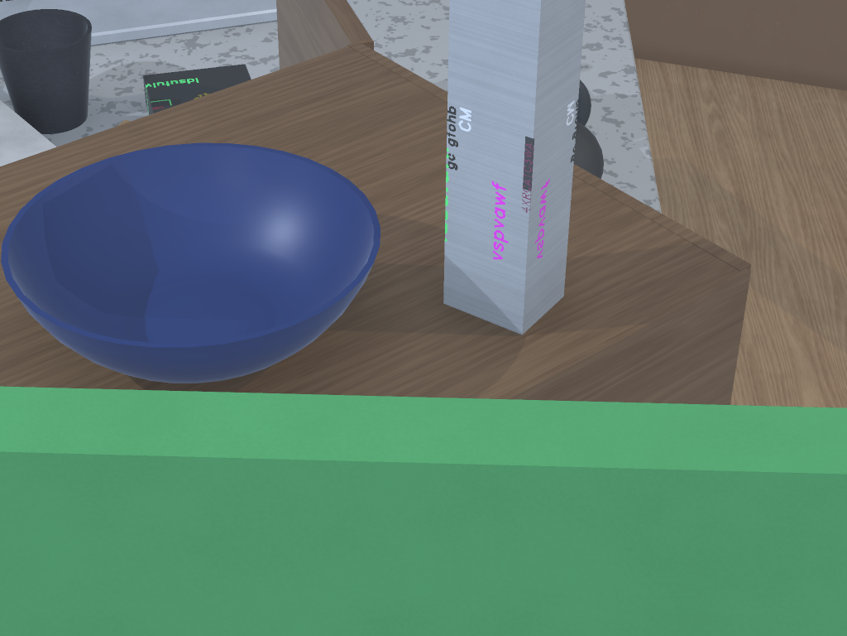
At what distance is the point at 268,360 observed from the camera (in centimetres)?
66.8

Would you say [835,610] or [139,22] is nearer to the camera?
[835,610]

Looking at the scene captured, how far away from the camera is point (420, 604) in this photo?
0.323 metres

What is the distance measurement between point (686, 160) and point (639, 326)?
2.377m

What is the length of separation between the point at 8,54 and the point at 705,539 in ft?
3.255

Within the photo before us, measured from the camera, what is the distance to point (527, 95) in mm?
662

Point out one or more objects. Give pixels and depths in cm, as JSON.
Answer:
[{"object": "bowl", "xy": [192, 258], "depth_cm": 76.8}]

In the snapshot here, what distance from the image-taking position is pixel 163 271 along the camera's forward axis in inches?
30.01

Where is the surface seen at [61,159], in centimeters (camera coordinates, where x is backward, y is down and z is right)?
(-85.9, -8.6, -19.6)

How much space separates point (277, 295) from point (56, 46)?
0.601 metres

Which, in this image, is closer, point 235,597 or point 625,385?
point 235,597

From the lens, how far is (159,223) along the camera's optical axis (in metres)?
0.769

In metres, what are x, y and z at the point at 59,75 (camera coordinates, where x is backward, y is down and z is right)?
(-1.212, -0.185, -0.279)

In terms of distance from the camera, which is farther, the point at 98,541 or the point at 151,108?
the point at 151,108

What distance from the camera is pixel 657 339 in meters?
0.751

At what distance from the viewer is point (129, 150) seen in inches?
34.17

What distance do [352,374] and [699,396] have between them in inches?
7.70

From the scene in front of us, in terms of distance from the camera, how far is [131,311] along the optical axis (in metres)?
0.737
